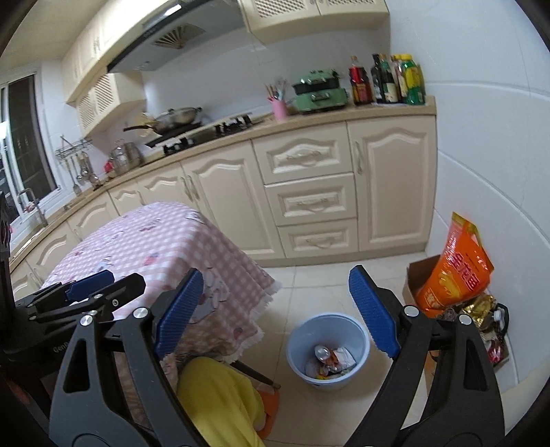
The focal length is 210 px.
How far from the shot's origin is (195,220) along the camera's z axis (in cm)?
39.0

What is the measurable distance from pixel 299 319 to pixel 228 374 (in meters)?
0.64

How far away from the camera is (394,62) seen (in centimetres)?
69.5

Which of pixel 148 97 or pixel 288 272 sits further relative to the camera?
pixel 148 97

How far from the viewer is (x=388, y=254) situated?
3.410 ft

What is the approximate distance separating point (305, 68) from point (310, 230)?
0.99 meters

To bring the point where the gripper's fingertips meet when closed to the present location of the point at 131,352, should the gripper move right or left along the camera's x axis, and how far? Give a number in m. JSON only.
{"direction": "left", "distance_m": 0.050}

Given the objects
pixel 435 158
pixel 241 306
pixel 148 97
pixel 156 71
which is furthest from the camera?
pixel 148 97

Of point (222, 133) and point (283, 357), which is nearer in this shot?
point (283, 357)

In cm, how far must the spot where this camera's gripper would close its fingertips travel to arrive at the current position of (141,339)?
9.0

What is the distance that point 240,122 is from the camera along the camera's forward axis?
3.736 ft

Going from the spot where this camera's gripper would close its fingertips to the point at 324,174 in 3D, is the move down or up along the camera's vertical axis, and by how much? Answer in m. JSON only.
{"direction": "up", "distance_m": 0.194}

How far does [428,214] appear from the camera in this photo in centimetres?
86.0

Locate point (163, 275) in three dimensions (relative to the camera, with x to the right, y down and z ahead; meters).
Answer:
(-0.152, 0.086, 0.249)

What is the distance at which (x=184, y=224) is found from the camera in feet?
1.20

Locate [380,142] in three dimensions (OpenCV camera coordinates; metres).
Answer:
(0.425, -0.284, 0.758)

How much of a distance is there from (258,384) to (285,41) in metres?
1.80

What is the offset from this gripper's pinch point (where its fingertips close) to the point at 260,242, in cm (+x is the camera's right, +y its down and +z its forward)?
(-8.7, 13.0, 101.7)

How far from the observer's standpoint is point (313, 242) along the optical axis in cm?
107.7

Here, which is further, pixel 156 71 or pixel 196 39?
pixel 156 71

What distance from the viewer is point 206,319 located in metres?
0.31

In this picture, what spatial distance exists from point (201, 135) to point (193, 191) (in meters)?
0.35

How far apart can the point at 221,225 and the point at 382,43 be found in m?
1.49

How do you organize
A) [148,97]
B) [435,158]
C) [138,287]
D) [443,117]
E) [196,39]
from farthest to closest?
[148,97], [196,39], [435,158], [443,117], [138,287]

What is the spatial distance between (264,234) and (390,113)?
32.99 inches

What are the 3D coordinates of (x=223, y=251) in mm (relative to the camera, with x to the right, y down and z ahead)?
(-104, 79, 408)

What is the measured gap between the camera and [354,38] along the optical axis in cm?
93.4
